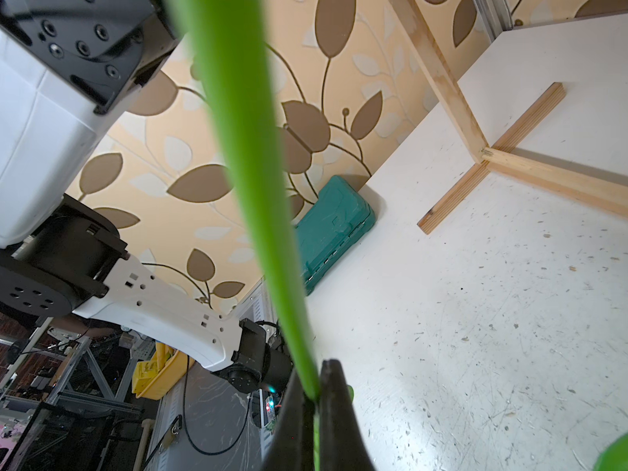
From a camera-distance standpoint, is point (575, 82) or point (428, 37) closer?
point (428, 37)

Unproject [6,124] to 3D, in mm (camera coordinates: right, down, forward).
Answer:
(-194, -65, 163)

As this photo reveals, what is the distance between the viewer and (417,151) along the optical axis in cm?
55.8

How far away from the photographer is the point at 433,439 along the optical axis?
0.298 metres

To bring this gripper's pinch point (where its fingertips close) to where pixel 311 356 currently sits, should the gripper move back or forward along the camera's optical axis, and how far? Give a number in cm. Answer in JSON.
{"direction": "back", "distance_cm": 2.4}

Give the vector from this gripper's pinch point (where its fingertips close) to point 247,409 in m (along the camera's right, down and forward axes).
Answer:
(-0.134, 0.277, 0.439)

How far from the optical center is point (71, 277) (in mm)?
278

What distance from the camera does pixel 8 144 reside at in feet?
0.565

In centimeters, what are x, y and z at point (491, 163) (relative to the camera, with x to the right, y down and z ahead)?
(26.3, -10.0, 39.1)

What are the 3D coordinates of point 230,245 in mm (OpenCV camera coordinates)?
(-223, 25, 705)

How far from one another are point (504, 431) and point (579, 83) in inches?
17.33

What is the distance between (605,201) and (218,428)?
2.391 feet

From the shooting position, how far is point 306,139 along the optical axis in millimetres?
616

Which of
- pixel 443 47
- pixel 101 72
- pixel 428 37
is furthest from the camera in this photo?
pixel 443 47

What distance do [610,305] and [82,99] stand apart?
1.456 ft

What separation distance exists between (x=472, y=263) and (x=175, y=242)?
0.640 m

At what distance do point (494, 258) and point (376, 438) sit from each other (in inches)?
10.33

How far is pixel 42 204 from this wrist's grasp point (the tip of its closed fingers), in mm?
265

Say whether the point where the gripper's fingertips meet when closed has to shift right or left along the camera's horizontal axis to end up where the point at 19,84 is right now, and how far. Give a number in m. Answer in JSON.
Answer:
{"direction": "left", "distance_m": 0.167}

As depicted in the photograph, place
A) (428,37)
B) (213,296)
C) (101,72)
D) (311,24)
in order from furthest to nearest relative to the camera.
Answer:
(213,296)
(311,24)
(428,37)
(101,72)

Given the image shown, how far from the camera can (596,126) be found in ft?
1.081

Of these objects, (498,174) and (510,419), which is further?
(498,174)

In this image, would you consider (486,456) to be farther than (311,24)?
No

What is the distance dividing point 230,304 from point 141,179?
0.407 meters

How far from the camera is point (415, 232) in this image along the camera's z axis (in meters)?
0.455

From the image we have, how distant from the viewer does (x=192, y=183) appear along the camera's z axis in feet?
1.976

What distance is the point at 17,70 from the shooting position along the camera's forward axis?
0.141 meters
